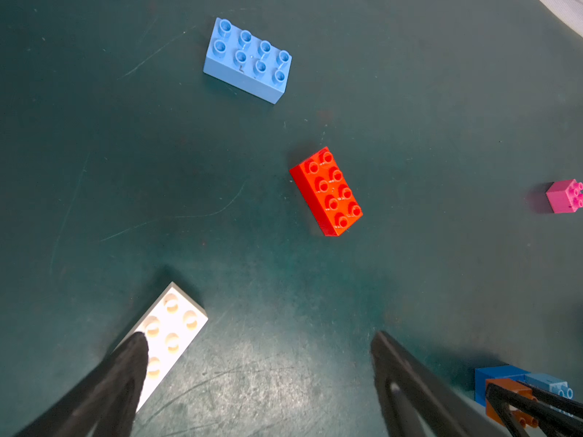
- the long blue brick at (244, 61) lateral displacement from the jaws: Left 1.1cm.
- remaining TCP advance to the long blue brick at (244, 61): 14.5cm.
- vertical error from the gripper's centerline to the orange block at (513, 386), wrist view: Down 15.3cm.
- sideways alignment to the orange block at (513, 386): Right 24.1cm.
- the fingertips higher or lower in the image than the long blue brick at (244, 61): Lower.
